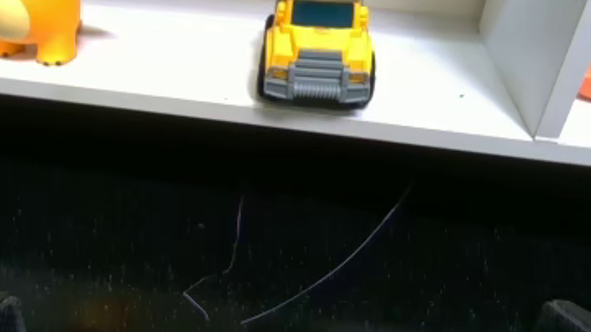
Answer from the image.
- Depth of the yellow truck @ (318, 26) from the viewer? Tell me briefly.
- It's 27.8 centimetres away.
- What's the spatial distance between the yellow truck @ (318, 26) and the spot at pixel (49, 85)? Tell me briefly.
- Best guess: 16.0 centimetres.
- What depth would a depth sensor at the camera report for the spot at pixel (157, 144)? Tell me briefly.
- About 42.9 centimetres from the camera.
